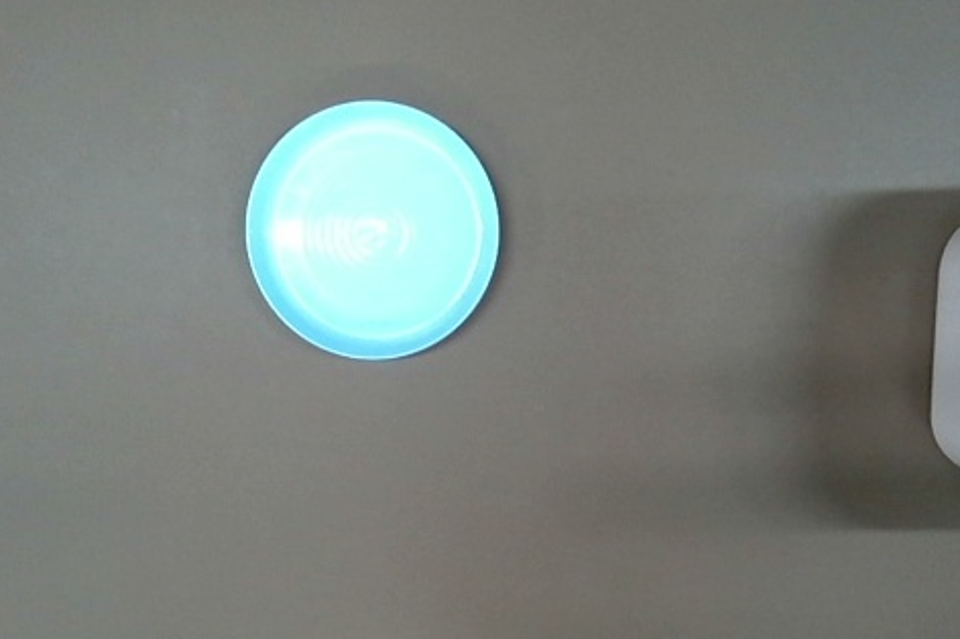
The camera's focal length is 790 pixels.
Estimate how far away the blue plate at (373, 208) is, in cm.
57.5
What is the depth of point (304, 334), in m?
0.59
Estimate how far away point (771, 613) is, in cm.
62.2
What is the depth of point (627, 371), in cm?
60.2
